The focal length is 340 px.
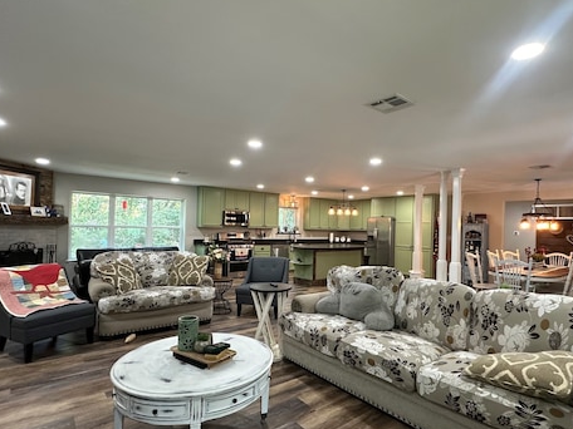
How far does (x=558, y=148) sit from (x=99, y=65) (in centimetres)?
474

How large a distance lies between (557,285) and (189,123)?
7520 mm

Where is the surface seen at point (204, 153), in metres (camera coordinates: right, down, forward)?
(-1.13, -0.84, 4.83)

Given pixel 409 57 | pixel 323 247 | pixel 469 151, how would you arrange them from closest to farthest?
pixel 409 57, pixel 469 151, pixel 323 247

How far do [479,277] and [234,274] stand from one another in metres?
5.42

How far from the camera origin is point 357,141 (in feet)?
12.8

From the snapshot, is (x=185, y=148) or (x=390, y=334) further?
(x=185, y=148)

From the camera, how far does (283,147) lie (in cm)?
434

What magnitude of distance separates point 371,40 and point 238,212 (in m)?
7.27

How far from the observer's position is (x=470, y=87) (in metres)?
2.31

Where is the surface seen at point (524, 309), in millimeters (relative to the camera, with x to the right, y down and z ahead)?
(1629, 649, 2175)

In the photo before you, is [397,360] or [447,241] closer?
[397,360]

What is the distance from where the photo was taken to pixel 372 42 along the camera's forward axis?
186cm

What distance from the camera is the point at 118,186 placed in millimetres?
7632

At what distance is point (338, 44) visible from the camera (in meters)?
1.91

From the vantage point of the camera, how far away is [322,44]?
192cm

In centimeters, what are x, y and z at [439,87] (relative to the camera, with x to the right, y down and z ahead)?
(109, -90, 235)

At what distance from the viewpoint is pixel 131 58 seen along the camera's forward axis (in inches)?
87.2

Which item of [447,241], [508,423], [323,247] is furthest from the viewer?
[447,241]

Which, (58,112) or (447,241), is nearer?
(58,112)

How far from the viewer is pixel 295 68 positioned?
7.29 feet

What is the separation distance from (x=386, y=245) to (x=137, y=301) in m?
6.65

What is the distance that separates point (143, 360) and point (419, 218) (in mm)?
6349
